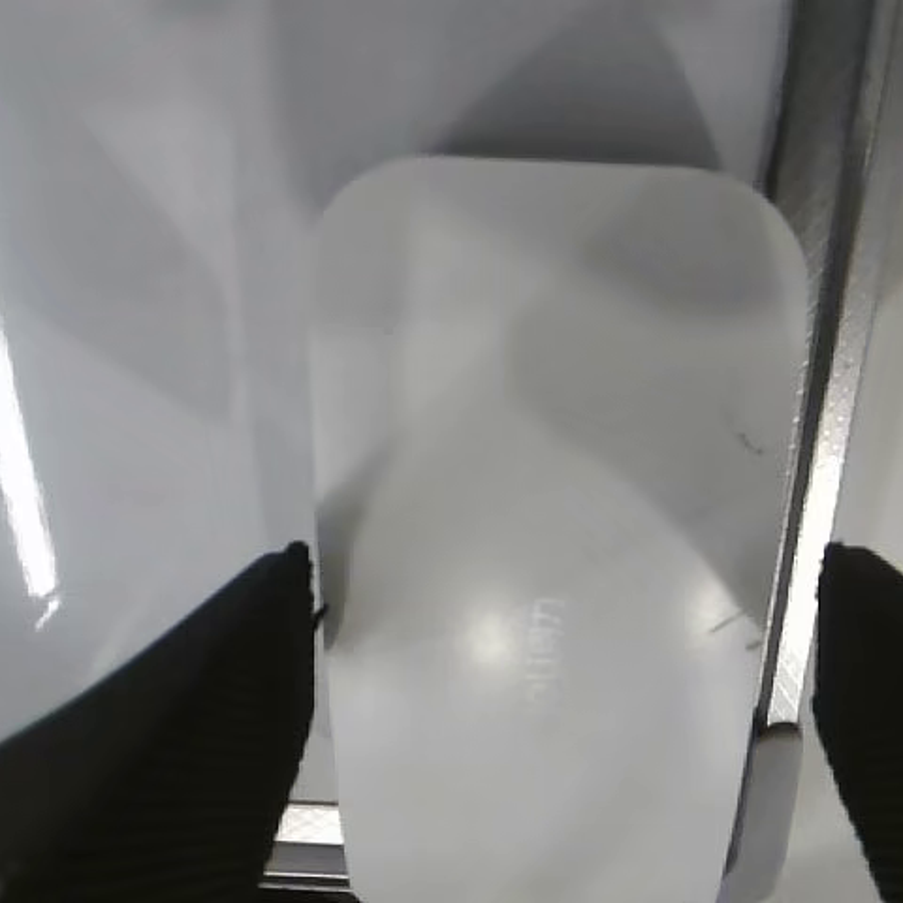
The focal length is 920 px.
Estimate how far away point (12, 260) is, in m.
0.144
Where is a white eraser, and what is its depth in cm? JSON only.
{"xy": [555, 529], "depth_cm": 12.3}
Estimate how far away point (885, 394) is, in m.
0.158
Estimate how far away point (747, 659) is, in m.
0.131
